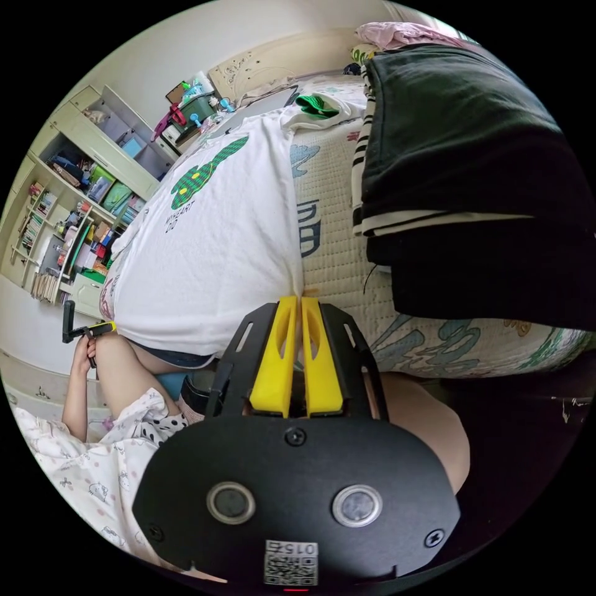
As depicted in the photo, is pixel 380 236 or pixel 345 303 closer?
pixel 380 236

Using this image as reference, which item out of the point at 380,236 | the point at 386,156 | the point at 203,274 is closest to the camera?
the point at 386,156

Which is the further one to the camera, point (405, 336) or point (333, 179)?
point (333, 179)

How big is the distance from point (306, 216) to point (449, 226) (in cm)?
22.9

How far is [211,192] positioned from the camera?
0.419m

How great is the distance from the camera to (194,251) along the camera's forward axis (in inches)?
14.07

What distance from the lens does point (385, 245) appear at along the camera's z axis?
16.5 centimetres

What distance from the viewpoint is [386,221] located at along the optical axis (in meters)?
0.139

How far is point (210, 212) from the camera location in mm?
382

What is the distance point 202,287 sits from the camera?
311mm

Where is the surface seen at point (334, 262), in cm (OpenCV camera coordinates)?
(5.3, -5.8, 24.3)

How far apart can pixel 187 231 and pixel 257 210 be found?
0.743ft

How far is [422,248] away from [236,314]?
0.258 m

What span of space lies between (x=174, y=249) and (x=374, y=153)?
490 millimetres

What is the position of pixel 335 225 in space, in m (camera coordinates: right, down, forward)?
(0.060, -0.122, 0.259)

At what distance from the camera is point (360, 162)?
172mm

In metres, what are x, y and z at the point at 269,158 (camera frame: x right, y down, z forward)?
(-0.079, -0.403, 0.389)

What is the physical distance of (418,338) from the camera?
20.1 centimetres

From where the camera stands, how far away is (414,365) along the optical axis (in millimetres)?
237

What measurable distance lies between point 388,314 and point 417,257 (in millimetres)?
87

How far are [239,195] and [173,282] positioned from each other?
0.843 ft

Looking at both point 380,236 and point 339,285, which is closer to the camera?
point 380,236

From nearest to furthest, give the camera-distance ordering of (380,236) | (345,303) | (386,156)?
1. (386,156)
2. (380,236)
3. (345,303)
